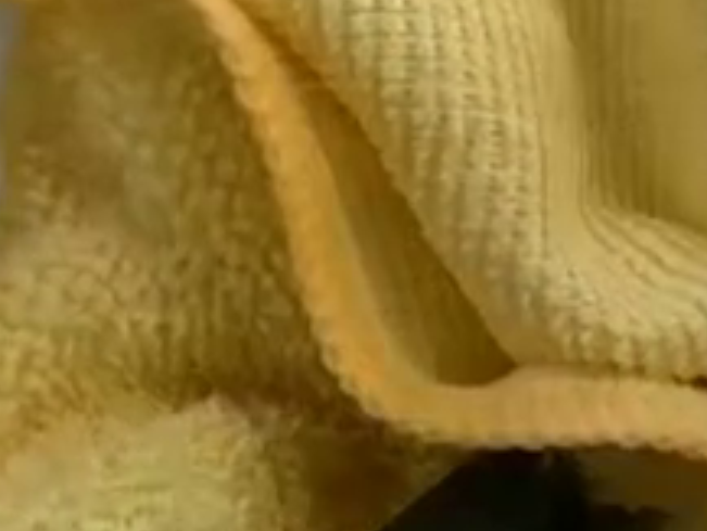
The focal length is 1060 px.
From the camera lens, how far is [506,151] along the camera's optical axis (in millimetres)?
84

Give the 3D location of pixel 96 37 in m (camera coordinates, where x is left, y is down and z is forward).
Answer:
(0.020, -0.019, 0.094)

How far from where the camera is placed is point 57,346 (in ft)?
0.31

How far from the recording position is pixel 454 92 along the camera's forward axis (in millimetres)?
85

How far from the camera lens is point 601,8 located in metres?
0.09

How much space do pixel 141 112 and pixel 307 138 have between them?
1.4 cm

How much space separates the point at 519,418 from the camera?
0.08 metres

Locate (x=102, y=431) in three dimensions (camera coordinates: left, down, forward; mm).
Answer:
(20, 14, 94)

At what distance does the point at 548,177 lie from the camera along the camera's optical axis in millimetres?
85

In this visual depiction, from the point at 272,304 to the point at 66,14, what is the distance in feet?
0.10

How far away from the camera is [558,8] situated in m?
0.09

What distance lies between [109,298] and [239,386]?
0.01 meters

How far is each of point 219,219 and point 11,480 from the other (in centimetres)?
2.6

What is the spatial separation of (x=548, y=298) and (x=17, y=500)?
0.147 feet

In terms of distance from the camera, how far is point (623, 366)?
0.265 ft

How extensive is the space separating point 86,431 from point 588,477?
42 mm

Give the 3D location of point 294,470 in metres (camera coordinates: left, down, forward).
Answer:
(0.004, 0.017, 0.091)

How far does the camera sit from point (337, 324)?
0.08 m
